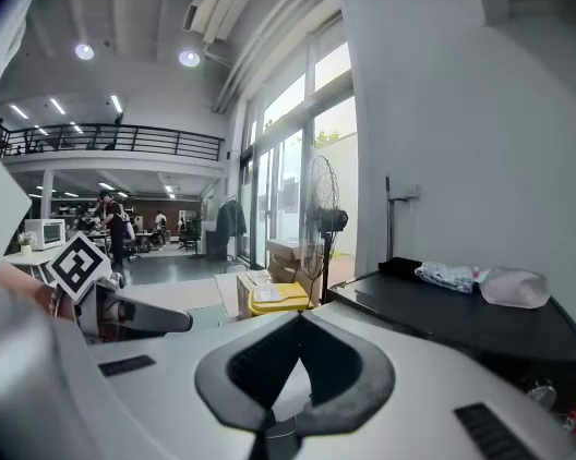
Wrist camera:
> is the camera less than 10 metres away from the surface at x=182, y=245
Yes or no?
yes
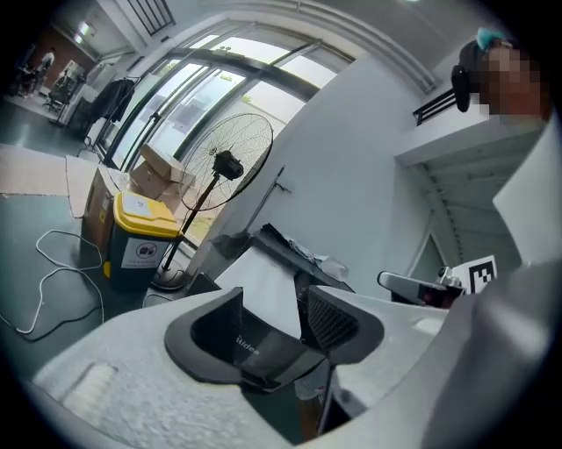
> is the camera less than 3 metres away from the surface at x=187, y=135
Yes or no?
yes
